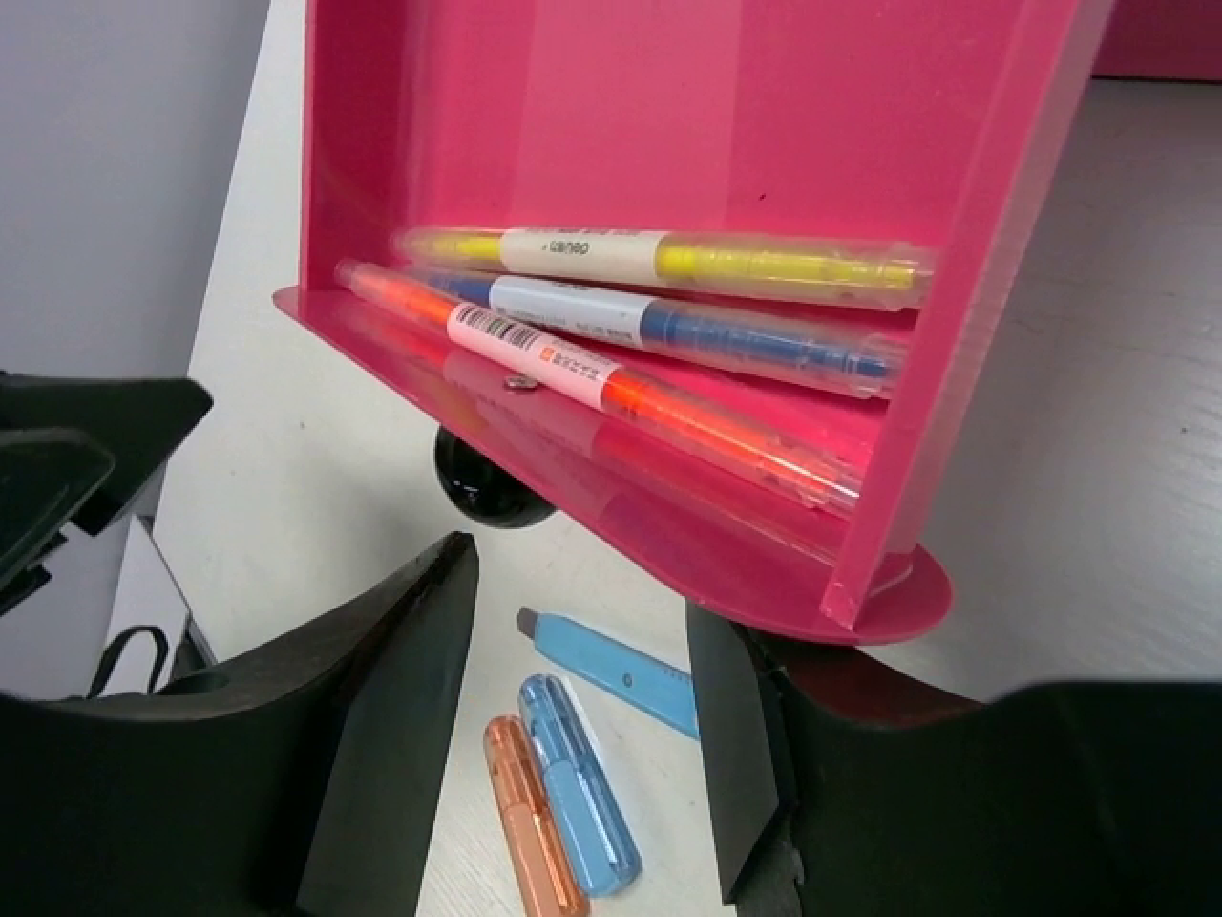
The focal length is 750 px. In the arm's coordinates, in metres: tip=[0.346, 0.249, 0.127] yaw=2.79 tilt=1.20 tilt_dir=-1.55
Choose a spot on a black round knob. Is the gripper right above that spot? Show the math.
Black round knob: at (478, 486)
Spot straight below the gripper: (843, 569)
Gap right in the picture ≈ -0.011 m
Gap up in the picture ≈ 0.012 m
Picture right, in the arm's axes = (cos(yaw), sin(yaw)) = (cos(2.79), sin(2.79)) = (-0.939, 0.344)
Picture up, in the arm's axes = (-sin(yaw), cos(yaw)) = (-0.344, -0.939)
Move = gap right × picture right + gap up × picture up = -0.011 × (-0.939, 0.344) + 0.012 × (-0.344, -0.939) = (0.006, -0.015) m
Target = tip + move = (0.346, 0.249) + (0.006, -0.015) = (0.352, 0.234) m
Distance to move = √(0.006² + (-0.015)²) = 0.016 m
Lined up (within 0.02 m)? 0.016 < 0.02, so yes
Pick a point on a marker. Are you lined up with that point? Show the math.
Marker: at (833, 272)
Spot straight below the gripper: (843, 569)
Gap right in the picture ≈ 0.063 m
Gap up in the picture ≈ 0.036 m
Picture right, in the arm's axes = (cos(yaw), sin(yaw)) = (cos(2.79), sin(2.79)) = (-0.939, 0.344)
Picture up, in the arm's axes = (-sin(yaw), cos(yaw)) = (-0.344, -0.939)
Move = gap right × picture right + gap up × picture up = 0.063 × (-0.939, 0.344) + 0.036 × (-0.344, -0.939) = (-0.072, -0.012) m
Target = tip + move = (0.346, 0.249) + (-0.072, -0.012) = (0.274, 0.237) m
Distance to move = √((-0.072)² + (-0.012)²) = 0.073 m
Lined up (within 0.02 m)? 0.073 ≥ 0.02, so no
